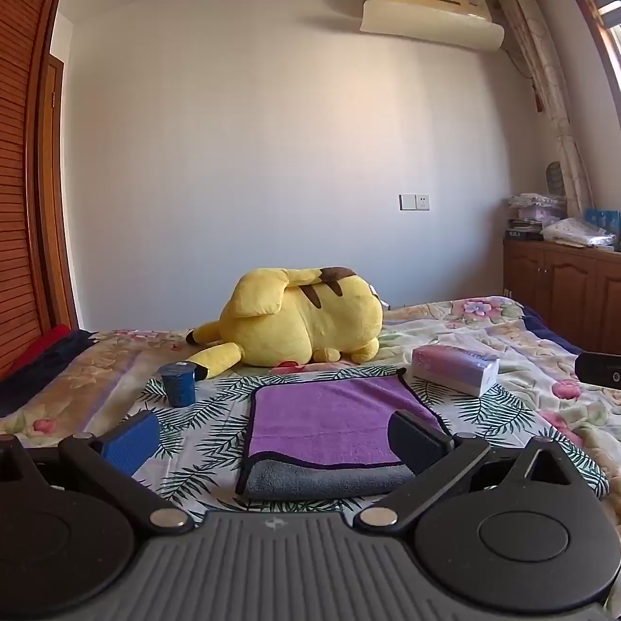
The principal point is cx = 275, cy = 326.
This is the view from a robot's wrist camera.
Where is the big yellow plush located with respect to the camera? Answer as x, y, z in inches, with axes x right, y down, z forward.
(2.3, -0.5, 31.8)
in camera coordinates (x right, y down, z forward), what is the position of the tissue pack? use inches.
(12.5, 2.8, 22.6)
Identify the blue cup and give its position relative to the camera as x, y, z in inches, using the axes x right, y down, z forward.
(-6.6, 3.5, 23.2)
